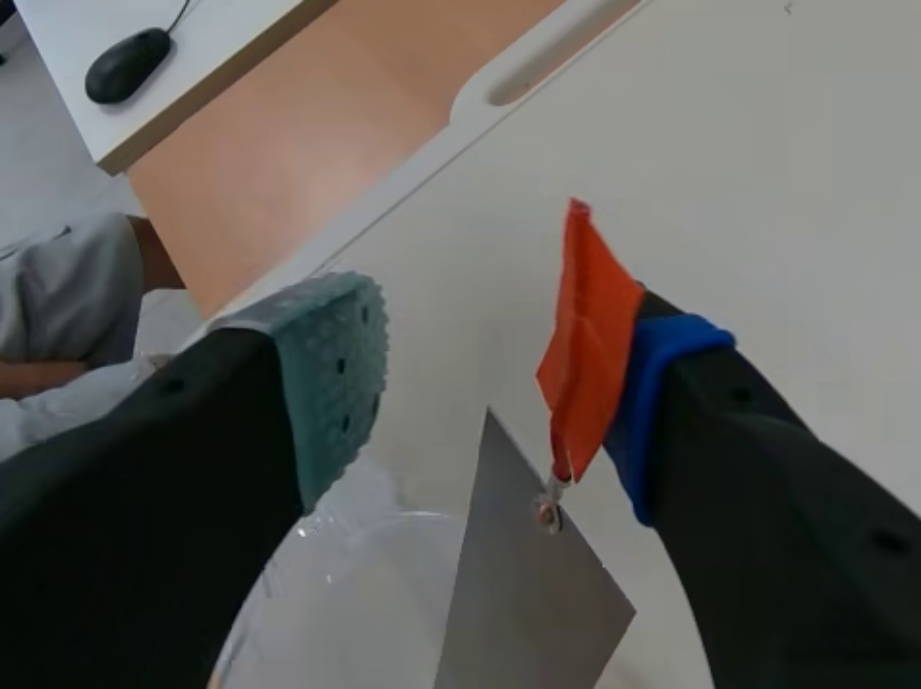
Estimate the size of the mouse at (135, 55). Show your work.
True size ≈ 10.4 cm
Edges: (92, 99), (161, 30)
Apparent size = √((161 − 92)² + (99 − 30)²) = 98 px
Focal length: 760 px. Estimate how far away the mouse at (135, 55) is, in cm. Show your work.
Depth = focal length × true size ÷ apparent size = 760 × 10.4 ÷ 98 = 80.7 cm
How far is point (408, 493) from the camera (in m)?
0.275
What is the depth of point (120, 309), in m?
1.088
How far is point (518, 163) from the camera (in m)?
0.325
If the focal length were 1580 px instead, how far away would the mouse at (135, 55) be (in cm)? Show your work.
Depth = focal length × true size ÷ apparent size = 1580 × 10.4 ÷ 98 = 167.7 cm
